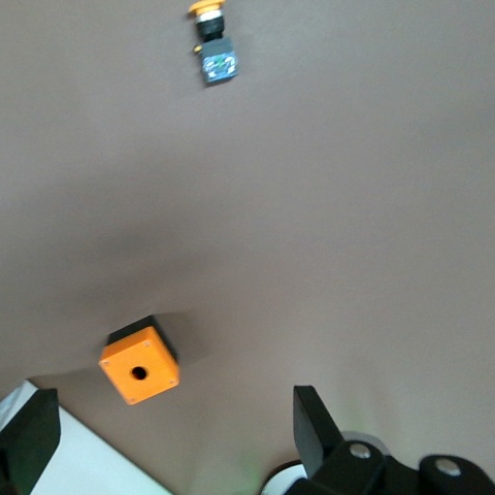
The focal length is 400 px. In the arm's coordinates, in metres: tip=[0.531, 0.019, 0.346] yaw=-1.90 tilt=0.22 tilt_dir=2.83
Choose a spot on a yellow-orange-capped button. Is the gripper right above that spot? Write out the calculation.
Yellow-orange-capped button: at (213, 41)
Where the gripper would land: (189, 204)
Error right in the picture ≈ 0.030 m
Error up in the picture ≈ 0.177 m
Picture right, in the arm's axes = (cos(yaw), sin(yaw)) = (cos(-1.90), sin(-1.90)) = (-0.323, -0.946)
Picture up, in the arm's axes = (-sin(yaw), cos(yaw)) = (0.946, -0.323)
Move = error right × picture right + error up × picture up = 0.030 × (-0.323, -0.946) + 0.177 × (0.946, -0.323) = (0.158, -0.086) m
New position = tip + move = (0.531, 0.019) + (0.158, -0.086) = (0.689, -0.067) m
Length of the move = √(0.158² + (-0.086)²) = 0.180 m
Lined up (within 0.02 m)? 0.180 ≥ 0.02, so no
